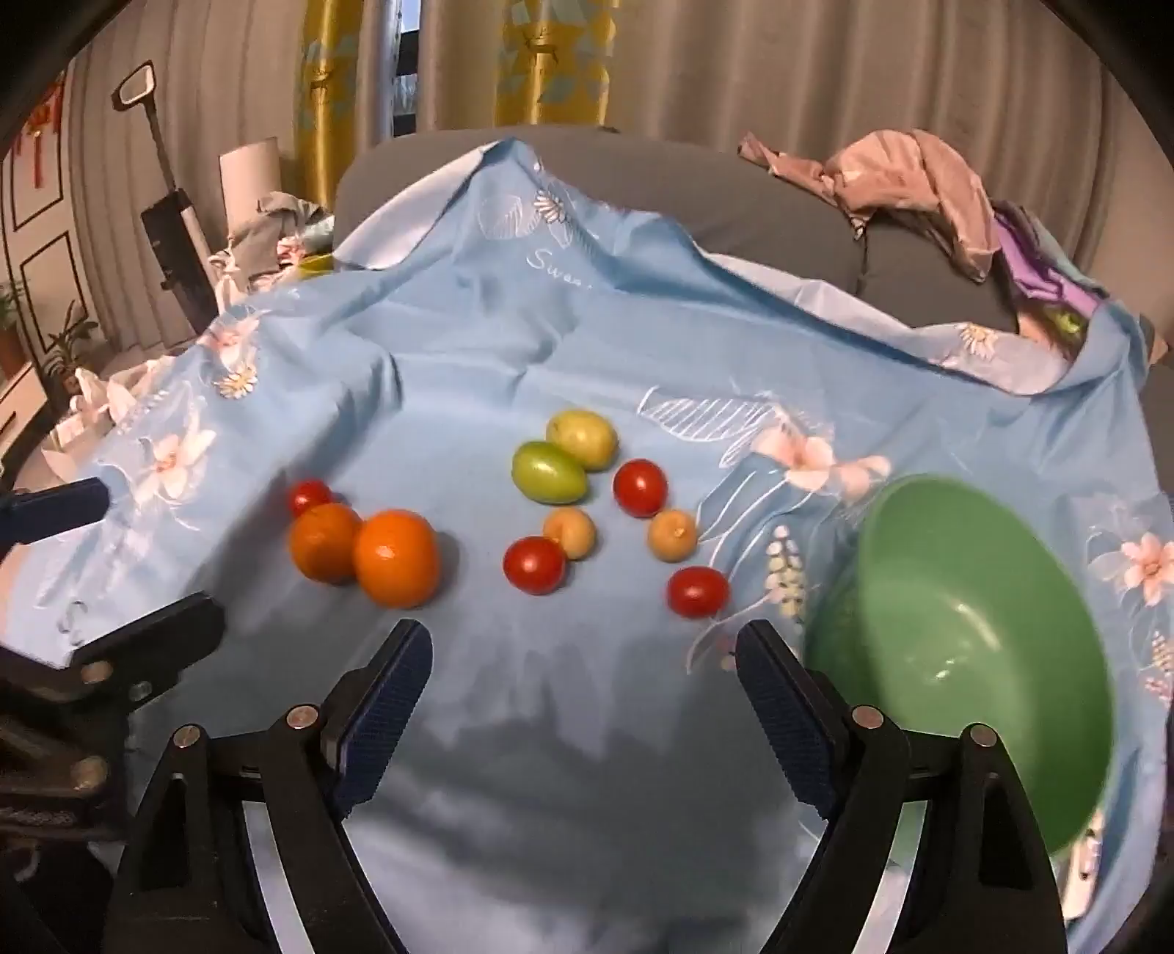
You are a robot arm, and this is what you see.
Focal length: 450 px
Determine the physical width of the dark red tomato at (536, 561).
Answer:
Somewhere near 3.0 centimetres.
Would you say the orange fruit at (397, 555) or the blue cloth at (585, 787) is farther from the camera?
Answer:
The orange fruit sits farther back.
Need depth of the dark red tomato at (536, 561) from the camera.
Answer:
20.8 centimetres from the camera.
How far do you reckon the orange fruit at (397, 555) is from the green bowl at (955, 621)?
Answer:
Roughly 31.9 centimetres.
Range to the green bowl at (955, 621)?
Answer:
Somewhere near 20.6 centimetres.
